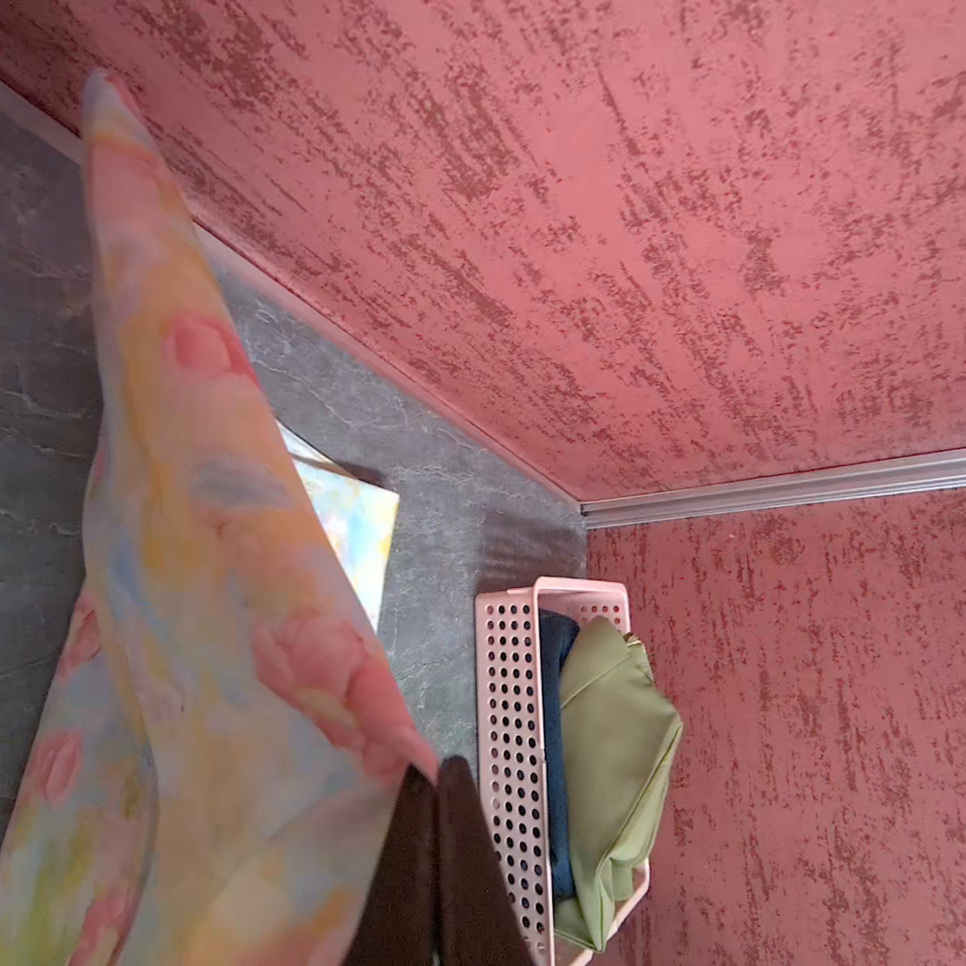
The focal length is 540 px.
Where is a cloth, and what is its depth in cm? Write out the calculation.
Position in the image: (621, 726)
Opposite edges: (567, 783), (668, 785)
Apparent size = √((668 − 567)² + (785 − 783)²) = 101 px
True size ≈ 9.9 cm
Distance from the camera = focal length × true size ÷ apparent size = 540 × 9.9 ÷ 101 = 52.9 cm
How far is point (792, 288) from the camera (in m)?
0.411
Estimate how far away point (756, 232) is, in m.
0.368
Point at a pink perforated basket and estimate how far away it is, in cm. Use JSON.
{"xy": [584, 598], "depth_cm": 65.8}
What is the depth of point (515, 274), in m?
0.429
